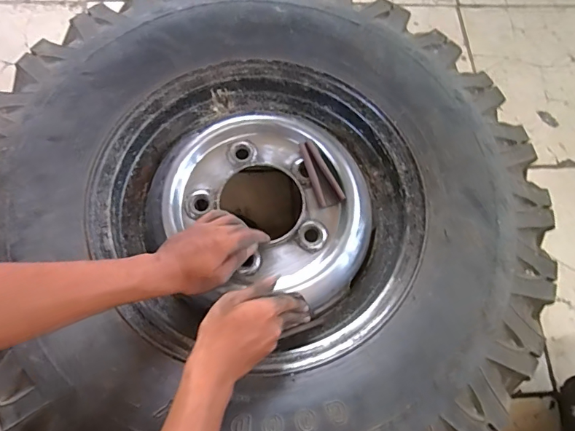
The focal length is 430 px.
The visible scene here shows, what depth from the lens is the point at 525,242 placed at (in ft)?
1.758

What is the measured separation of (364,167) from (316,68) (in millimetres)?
162

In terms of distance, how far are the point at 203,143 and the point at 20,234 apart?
25.2cm

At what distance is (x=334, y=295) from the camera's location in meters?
0.568

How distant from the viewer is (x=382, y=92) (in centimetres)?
60.6

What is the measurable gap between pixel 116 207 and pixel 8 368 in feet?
0.734

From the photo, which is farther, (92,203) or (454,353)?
(92,203)

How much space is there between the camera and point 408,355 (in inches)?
19.06

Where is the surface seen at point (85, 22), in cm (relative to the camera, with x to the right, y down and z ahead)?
(-29.1, -27.9, 61.2)

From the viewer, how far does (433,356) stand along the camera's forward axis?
479 mm

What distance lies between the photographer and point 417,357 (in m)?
0.481

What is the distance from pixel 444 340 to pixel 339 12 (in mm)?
478

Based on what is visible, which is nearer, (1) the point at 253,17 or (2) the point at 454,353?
(2) the point at 454,353

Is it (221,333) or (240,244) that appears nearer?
(221,333)

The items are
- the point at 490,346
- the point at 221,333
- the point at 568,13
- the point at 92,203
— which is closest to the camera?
the point at 221,333

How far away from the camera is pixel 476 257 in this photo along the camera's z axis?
0.512m

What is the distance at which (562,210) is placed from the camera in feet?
2.512

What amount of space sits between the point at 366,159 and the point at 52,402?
1.639 feet

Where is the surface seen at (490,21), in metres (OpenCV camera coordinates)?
(0.426, -0.407, 0.891)

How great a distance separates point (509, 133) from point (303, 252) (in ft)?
1.085

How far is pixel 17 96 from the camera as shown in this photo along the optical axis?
560 mm

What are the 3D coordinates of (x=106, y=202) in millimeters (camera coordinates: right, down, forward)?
(-238, -18, 558)

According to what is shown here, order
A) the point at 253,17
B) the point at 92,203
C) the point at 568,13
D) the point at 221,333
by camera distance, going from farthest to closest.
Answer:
the point at 568,13 > the point at 253,17 > the point at 92,203 > the point at 221,333
